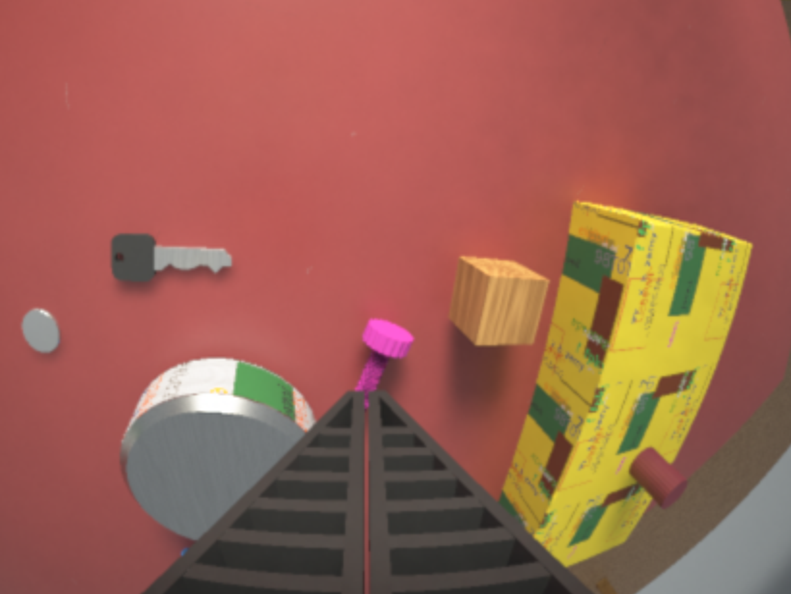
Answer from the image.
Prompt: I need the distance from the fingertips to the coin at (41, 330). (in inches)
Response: Approx. 5.6 in.

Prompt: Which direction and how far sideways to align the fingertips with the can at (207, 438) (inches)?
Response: Left: 2.2 in.

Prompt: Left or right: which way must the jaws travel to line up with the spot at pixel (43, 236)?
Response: Left.

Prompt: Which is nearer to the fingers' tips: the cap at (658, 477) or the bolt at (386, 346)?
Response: The bolt.

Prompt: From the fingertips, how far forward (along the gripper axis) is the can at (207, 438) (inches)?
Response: Approx. 1.1 in.

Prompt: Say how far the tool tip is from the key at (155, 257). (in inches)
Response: Approx. 3.9 in.

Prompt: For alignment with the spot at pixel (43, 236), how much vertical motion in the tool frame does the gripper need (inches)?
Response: Up: 1.9 in.

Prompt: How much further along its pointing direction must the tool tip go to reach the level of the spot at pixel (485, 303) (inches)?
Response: Approx. 2.0 in.

